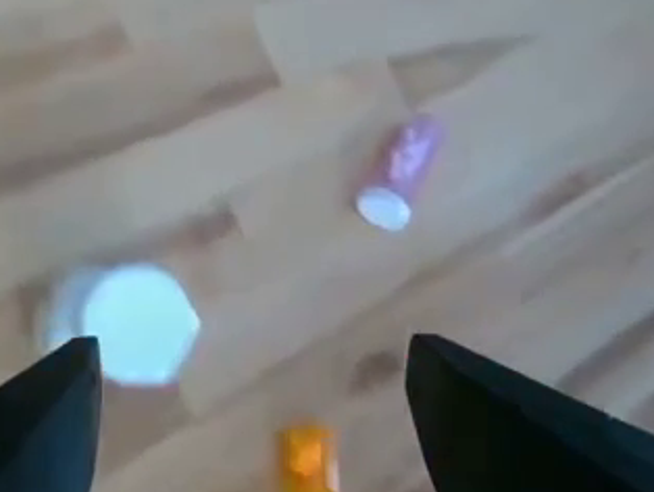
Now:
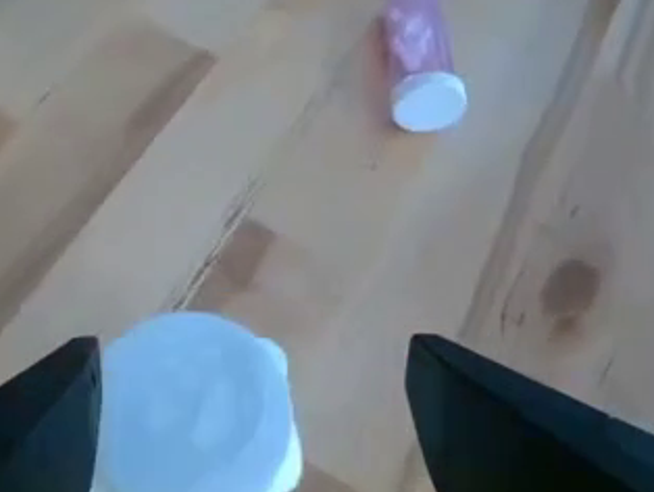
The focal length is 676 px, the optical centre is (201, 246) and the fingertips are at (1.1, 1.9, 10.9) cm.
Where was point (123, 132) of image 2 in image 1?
[195, 98]
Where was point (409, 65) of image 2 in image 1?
[392, 174]
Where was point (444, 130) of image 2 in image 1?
[381, 229]
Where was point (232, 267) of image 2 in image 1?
[201, 232]
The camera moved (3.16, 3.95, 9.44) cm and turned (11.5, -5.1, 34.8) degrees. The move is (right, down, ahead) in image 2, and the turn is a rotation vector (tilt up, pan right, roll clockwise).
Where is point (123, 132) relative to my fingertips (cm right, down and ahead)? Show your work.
Match in image 1: (195, 98)
Lens distortion: small
Corrected for the turn = (195, 98) rotated by (-11.5, 5.1, -34.8) degrees = (209, 240)
Parallax in y = 240 - 132 = 108 px
Pixels from centre = 240 - 246 = -6 px
Depth = (focal length · move down - pixels from centre · move ahead) / parallax = (676 · 3.95 - (-6) · 9.44) / 108 = (2670.2 - (-56.64)) / 108 = 2726.84 / 108 = 25.2 cm
Right of the camera = (x - centre x) · depth / focal length = (123 - 201) · 25.2 / 676 = -2.9 cm
Down from the camera = (y - centre y) · depth / focal length = (132 - 246) · 25.2 / 676 = -4.2 cm
From the fingertips = (right, down, depth) - fingertips = (-2.9, -4.2, 25.2) - (1.1, 1.9, 10.9) = (-4.0, -6.1, 14.3) cm
Between the fingers? no
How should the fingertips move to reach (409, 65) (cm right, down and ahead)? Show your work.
Match in image 1: (392, 174)
Lens distortion: small
Corrected for the turn = (392, 174) rotated by (-11.5, 5.1, -34.8) degrees = (415, 187)
Parallax in y = 187 - 65 = 122 px
Pixels from centre = 187 - 246 = -59 px
Depth = (focal length · move down - pixels from centre · move ahead) / parallax = (676 · 3.95 - (-59) · 9.44) / 122 = (2670.2 - (-556.96)) / 122 = 3227.16 / 122 = 26.5 cm
Right of the camera = (x - centre x) · depth / focal length = (409 - 201) · 26.5 / 676 = 8.2 cm
Down from the camera = (y - centre y) · depth / focal length = (65 - 246) · 26.5 / 676 = -7.1 cm
From the fingertips = (right, down, depth) - fingertips = (8.2, -7.1, 26.5) - (1.1, 1.9, 10.9) = (7.1, -9.0, 15.6) cm
Between the fingers? no
